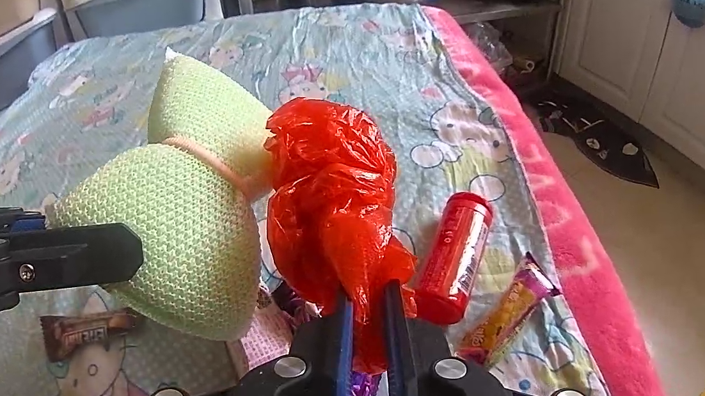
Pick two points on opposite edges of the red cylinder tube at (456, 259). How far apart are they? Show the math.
Real size ~ 3.2 cm
Edge pixels: (429, 251), (479, 266)
Size in the image = sqrt((479 - 429)**2 + (266 - 251)**2) = 52 px
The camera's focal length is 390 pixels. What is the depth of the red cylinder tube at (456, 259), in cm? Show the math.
Distance from the camera = focal length * real size / size in the image = 390 * 3.2 / 52 = 24.0 cm
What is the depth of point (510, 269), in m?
0.247
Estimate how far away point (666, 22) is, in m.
0.922
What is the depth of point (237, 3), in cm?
74.8
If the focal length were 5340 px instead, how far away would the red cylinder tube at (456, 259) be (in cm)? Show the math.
Distance from the camera = focal length * real size / size in the image = 5340 * 3.2 / 52 = 328.6 cm
